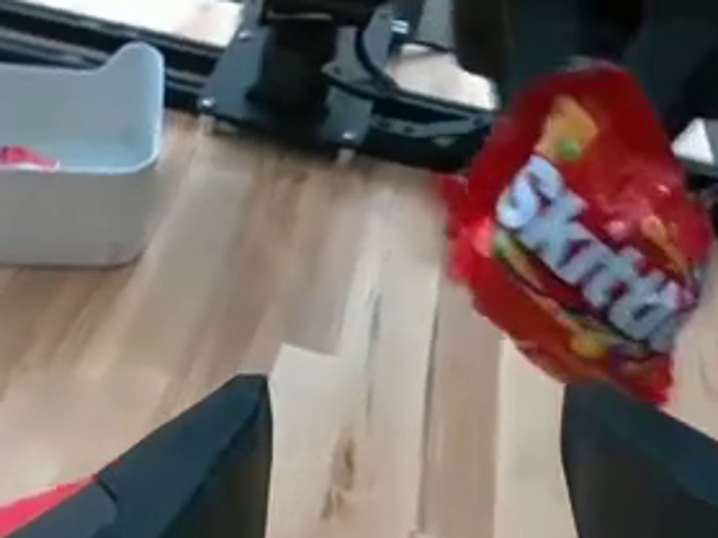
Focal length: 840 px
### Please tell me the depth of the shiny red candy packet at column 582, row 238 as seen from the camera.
Somewhere near 14.1 centimeters.

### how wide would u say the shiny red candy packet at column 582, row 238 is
Approximately 4.7 centimeters.

